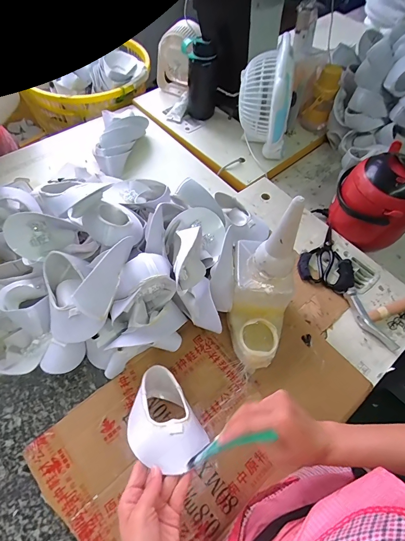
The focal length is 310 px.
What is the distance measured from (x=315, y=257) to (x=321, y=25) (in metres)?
0.905

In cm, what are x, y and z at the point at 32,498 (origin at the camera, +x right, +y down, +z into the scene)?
(-25.7, 34.4, 47.4)

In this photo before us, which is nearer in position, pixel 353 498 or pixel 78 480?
pixel 353 498

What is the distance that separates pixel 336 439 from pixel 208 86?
93.2 cm

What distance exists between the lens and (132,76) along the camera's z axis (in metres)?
1.072

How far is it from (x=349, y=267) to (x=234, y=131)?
54.2cm

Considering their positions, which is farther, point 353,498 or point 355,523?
point 353,498

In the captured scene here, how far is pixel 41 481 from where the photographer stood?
47.6cm

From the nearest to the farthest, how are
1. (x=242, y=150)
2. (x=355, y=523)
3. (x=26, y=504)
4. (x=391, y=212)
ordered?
(x=355, y=523) → (x=26, y=504) → (x=391, y=212) → (x=242, y=150)

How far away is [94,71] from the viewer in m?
1.053

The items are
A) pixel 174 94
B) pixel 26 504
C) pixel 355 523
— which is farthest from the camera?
pixel 174 94

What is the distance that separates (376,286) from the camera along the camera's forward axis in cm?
72.6

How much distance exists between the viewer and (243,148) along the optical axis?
936mm

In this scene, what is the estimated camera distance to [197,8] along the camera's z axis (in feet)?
2.737

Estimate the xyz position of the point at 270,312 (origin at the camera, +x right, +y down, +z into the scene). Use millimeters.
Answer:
(122, 76, 564)

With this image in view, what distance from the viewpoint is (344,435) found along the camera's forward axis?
1.286 ft

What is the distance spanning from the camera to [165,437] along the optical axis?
428 millimetres

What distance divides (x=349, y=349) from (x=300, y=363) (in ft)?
0.373

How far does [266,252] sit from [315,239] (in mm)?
299

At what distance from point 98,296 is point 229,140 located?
0.688m

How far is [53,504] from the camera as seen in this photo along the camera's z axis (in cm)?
46.4

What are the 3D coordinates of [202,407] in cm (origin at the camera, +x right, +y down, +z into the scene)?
(0.0, 23.6, 54.3)

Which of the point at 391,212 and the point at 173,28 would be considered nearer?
the point at 391,212
